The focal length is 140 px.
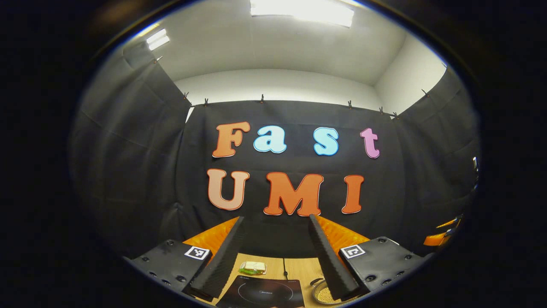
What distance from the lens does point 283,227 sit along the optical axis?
0.710 meters

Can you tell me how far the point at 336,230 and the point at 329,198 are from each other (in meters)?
0.716

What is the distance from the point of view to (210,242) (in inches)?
3.10

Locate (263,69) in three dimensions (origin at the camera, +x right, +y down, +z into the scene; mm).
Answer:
(-176, -1654, 1937)

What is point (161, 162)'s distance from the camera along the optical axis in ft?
2.345

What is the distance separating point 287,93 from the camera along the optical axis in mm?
1777

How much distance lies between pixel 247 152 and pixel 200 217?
634 mm

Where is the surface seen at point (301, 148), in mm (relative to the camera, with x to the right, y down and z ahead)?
(178, -44, 845)

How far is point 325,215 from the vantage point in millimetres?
689

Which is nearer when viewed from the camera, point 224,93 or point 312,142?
point 312,142

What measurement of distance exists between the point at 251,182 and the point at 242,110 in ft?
2.124

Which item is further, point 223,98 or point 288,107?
point 223,98

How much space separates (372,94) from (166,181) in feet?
10.127

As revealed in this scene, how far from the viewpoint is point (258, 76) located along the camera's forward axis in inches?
74.95

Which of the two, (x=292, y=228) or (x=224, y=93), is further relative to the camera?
(x=224, y=93)

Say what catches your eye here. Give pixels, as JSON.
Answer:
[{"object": "cooktop", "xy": [265, 293]}, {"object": "pot", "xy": [321, 294]}]

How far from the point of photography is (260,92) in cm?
181.8

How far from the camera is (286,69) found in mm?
1941
